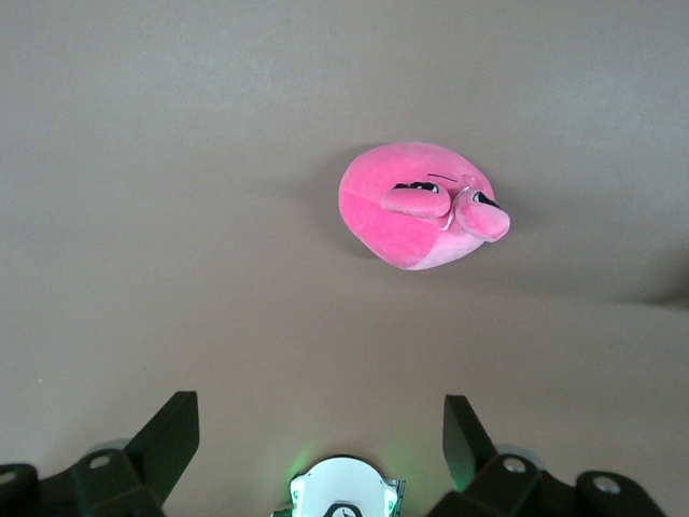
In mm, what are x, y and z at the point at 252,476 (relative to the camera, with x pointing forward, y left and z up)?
(714, 164, -367)

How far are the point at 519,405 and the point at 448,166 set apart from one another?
40.9cm

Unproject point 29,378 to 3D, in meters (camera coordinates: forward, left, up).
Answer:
(0.675, 0.519, -0.188)

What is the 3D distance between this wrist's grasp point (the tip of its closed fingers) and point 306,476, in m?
0.599

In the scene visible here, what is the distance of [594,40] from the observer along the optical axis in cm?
48.1

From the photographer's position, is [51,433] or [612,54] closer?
[612,54]

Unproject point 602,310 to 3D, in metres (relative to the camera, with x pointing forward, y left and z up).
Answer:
(0.586, -0.361, -0.067)

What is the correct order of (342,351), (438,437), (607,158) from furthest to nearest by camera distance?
(438,437) → (342,351) → (607,158)

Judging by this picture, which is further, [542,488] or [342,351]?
[342,351]

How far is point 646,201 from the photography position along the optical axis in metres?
0.535

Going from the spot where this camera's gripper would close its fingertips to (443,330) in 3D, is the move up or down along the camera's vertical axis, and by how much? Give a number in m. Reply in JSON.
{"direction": "down", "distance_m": 0.035}

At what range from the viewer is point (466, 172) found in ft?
1.499

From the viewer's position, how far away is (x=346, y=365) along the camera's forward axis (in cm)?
63.5

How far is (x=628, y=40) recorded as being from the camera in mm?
479

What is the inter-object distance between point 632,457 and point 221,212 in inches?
29.08

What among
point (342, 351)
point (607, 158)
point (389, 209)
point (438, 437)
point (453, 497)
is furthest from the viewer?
point (438, 437)

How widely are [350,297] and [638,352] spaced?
1.407ft

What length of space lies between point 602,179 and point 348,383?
45.3 cm

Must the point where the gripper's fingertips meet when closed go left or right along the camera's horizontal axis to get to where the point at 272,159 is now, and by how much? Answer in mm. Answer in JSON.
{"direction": "left", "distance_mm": 87}

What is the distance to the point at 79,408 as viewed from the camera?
689 mm

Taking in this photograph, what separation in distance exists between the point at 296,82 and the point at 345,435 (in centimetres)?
53.2

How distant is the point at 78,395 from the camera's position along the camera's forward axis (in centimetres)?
68.0

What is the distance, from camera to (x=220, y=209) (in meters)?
0.568

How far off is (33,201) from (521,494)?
695 millimetres

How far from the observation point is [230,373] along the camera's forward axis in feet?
2.133

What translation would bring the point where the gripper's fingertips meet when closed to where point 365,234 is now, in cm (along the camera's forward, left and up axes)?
(30.6, -3.0, 9.5)

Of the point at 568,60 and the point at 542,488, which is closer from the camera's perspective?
the point at 542,488
